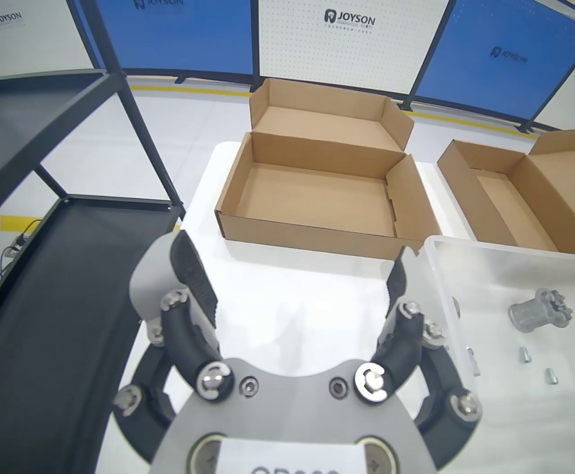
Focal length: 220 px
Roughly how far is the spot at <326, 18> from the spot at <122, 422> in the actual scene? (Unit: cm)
Around 218.5 cm.
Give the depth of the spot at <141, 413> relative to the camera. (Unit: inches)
Around 2.5 in.
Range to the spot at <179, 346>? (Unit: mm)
Around 71 mm.
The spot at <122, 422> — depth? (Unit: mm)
Around 62 mm.
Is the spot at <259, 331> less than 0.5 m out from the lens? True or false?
True.
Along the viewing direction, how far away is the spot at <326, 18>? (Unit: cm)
Around 145.4 cm.
